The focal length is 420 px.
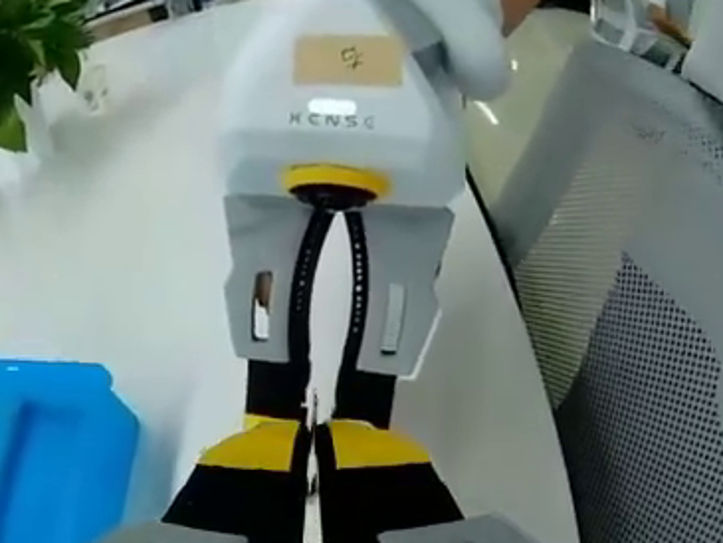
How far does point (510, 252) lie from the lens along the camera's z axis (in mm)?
310

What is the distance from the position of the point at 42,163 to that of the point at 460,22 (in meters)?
0.665

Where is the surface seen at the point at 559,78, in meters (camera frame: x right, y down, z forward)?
(0.148, -0.134, 0.256)

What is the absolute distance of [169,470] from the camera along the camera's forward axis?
0.197 m

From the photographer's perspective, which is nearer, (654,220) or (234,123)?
(234,123)

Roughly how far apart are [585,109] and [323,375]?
0.243 meters

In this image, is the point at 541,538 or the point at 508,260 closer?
the point at 541,538

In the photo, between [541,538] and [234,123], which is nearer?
[234,123]

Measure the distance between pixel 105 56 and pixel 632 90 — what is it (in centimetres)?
140.1

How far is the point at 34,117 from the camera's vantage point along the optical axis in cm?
42.7

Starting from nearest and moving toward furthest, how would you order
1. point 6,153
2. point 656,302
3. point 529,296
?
point 656,302 → point 529,296 → point 6,153

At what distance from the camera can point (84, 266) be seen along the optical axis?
0.321 m

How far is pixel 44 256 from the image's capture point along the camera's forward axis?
1.097ft

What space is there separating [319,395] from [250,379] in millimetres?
87

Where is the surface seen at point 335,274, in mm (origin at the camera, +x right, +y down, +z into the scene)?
(-18, 2, 297)

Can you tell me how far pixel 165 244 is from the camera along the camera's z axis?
0.334m

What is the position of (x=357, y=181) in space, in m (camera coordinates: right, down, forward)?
(-0.001, -0.021, 0.096)

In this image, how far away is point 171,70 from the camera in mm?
731

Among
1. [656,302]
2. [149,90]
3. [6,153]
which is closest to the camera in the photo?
[656,302]

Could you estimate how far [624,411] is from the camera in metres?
0.191

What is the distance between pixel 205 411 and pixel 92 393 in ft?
0.224

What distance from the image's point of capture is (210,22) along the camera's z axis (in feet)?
3.546

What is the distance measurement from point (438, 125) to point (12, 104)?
54.8 centimetres
